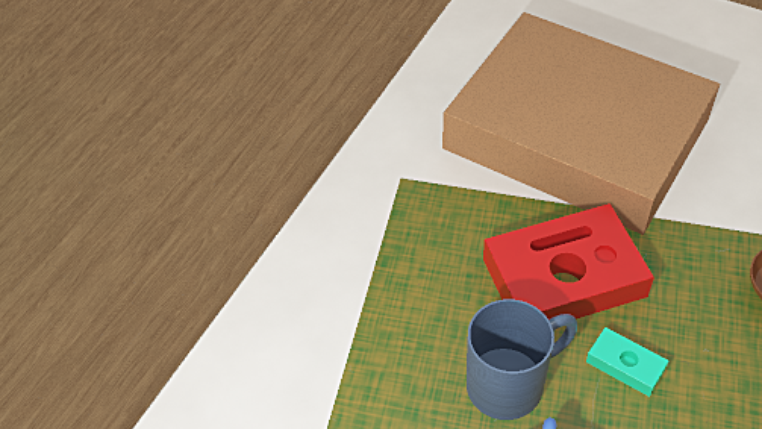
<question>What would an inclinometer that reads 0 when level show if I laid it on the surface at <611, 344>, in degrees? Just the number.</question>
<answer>0</answer>
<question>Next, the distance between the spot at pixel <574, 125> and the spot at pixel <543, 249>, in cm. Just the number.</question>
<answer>13.6</answer>
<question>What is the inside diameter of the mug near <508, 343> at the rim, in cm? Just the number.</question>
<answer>6.7</answer>
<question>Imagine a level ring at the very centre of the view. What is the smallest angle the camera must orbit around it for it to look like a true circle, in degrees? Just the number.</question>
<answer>38</answer>
